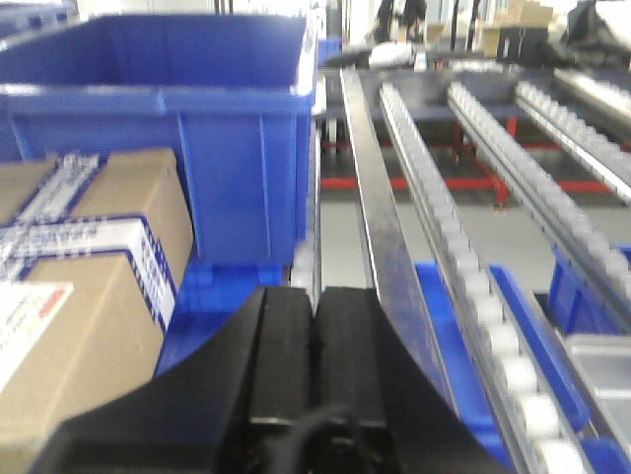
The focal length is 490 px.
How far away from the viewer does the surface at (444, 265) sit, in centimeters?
51.7 cm or so.
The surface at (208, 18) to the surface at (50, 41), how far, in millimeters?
About 244 mm.
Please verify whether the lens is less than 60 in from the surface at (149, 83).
yes
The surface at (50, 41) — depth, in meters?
0.615 m, roughly.
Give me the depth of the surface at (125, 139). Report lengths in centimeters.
Estimated at 39.3 cm.
